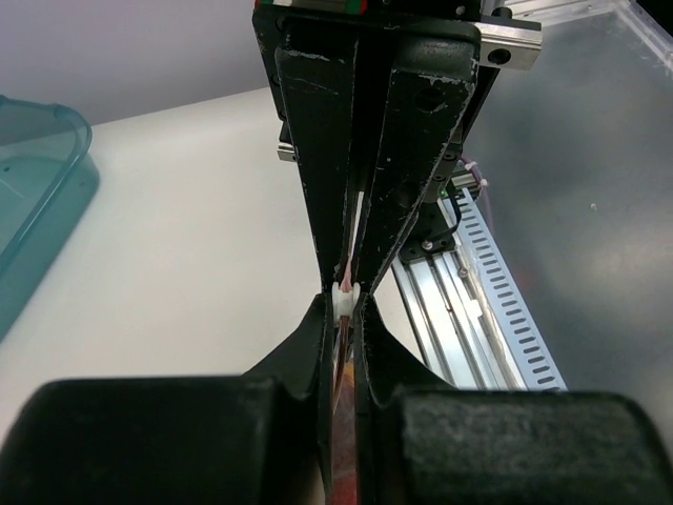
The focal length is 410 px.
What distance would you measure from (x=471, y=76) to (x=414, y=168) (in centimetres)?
3.1

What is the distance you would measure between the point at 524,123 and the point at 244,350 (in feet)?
1.622

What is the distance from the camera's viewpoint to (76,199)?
20.84 inches

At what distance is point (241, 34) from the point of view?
24.08 inches

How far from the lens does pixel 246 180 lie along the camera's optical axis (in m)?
0.569

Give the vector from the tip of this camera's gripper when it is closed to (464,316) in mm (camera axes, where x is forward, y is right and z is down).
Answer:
(313, 137, 52)

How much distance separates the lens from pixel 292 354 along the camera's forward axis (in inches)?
3.58

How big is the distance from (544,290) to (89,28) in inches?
26.77

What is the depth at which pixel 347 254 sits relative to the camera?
0.488 ft

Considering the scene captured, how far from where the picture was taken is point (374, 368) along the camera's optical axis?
0.082 meters

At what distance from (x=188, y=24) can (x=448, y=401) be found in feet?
2.243

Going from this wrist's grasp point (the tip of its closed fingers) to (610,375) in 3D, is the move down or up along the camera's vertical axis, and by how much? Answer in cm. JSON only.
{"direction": "down", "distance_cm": 10.8}

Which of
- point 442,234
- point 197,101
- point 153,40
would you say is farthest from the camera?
point 197,101

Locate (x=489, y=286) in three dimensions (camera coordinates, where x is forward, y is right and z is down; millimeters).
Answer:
(475, 171, 39)

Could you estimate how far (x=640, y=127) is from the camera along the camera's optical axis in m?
0.574

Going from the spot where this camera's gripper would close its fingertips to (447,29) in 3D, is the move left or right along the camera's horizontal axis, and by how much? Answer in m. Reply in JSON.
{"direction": "right", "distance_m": 0.025}

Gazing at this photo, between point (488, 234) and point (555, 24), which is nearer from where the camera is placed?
point (488, 234)

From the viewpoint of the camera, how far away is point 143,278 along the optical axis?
19.87 inches

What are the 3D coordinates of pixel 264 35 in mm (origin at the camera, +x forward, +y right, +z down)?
(109, -21, -58)

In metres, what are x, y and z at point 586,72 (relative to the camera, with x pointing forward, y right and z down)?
(0.634, 0.382, -0.283)

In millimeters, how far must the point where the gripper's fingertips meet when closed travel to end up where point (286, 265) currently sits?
361

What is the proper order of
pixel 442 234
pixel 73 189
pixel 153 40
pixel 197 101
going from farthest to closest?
pixel 197 101
pixel 153 40
pixel 73 189
pixel 442 234

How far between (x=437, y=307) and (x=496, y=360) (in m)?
0.083

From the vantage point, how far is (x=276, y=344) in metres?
0.459

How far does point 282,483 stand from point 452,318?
1.453 feet

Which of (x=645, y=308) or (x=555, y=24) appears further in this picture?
(x=555, y=24)

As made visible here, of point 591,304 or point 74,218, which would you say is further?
point 74,218
